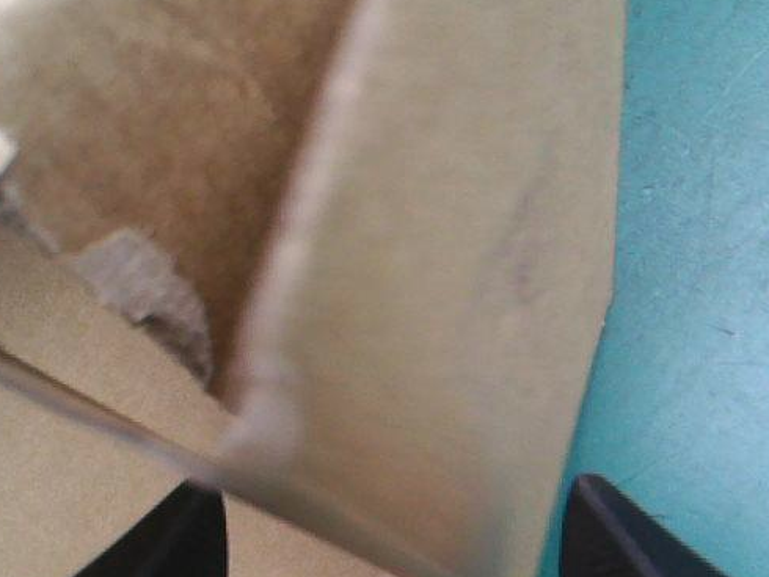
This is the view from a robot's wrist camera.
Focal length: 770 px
[request] How do I get my jaws over to the teal-green cover located at (757, 224)? Need all three directions. Measure in inches. Round it.
[reply] right: 4, up: 1 and forward: 5
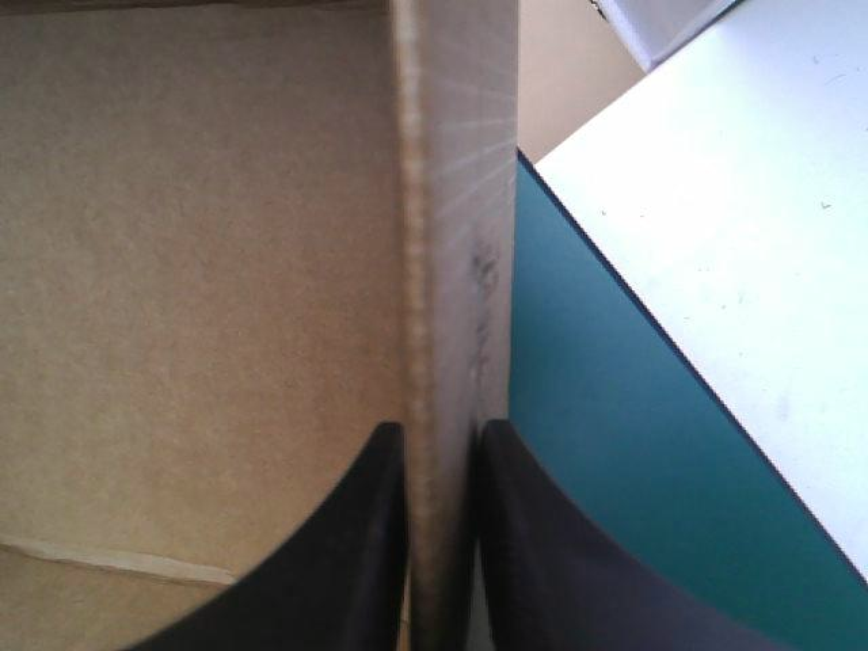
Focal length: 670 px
[request] How do I get my jaws over to the box located at (205, 271)? Need all three directions. Measure in inches. Round it.
[reply] left: 2, up: 1 and forward: 3
